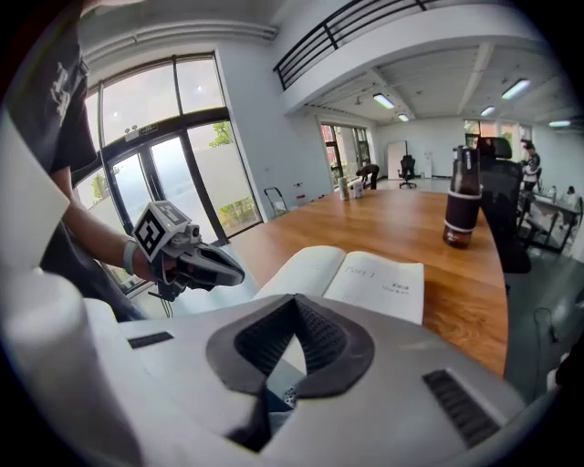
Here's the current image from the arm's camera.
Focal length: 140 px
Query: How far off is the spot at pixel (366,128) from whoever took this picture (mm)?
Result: 4799
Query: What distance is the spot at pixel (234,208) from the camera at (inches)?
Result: 111.9
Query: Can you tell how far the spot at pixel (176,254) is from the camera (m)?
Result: 0.164
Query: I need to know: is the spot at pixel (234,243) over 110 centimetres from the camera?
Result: Nope
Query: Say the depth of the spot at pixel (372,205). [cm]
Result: 66.0
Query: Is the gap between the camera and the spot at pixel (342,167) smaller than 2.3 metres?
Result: Nope
